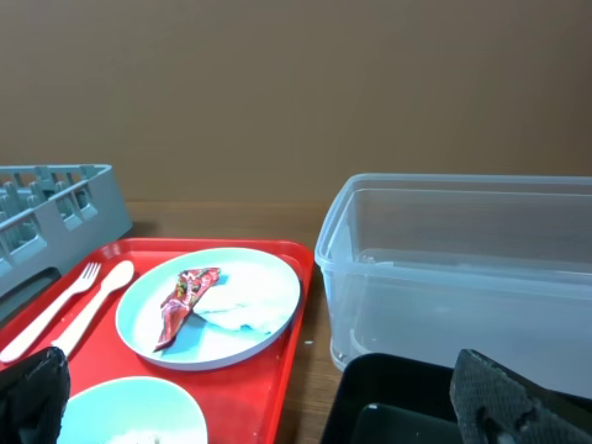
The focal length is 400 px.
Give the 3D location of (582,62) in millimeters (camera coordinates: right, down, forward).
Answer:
(323, -181, 479)

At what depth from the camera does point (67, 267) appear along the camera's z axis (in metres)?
0.48

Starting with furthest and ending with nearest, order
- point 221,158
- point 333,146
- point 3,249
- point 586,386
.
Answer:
point 221,158
point 333,146
point 3,249
point 586,386

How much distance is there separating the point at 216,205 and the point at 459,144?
1.210 feet

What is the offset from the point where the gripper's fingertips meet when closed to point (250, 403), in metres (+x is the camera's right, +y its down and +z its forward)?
(-0.026, 0.103, 0.206)

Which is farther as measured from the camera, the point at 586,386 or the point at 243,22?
the point at 243,22

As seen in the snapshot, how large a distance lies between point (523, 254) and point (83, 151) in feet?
2.22

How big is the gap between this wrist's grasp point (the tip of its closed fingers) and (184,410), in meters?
0.19

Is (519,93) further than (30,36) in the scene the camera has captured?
No

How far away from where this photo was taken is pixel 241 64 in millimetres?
555

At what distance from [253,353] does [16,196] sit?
1.634 ft

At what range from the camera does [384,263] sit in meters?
0.45

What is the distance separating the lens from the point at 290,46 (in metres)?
0.53

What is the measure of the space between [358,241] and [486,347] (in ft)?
0.59

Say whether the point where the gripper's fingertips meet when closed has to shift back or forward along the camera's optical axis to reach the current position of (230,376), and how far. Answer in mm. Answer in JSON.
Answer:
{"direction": "forward", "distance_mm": 230}

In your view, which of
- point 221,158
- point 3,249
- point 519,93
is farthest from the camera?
point 221,158

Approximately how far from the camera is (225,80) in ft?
1.87

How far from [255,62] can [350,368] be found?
432 millimetres

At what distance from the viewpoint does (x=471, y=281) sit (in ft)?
0.82

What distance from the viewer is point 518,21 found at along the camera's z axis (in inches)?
18.62

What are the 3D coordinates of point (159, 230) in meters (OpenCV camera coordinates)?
(-0.206, 0.012, 0.588)

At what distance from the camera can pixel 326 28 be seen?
0.51m

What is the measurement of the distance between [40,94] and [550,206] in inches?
29.44

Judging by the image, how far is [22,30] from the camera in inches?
23.50

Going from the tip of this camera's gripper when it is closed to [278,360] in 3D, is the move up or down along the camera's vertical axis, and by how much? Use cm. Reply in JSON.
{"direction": "down", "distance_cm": 8.2}

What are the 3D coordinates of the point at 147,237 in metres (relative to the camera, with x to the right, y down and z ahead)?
(-0.218, 0.023, 0.570)
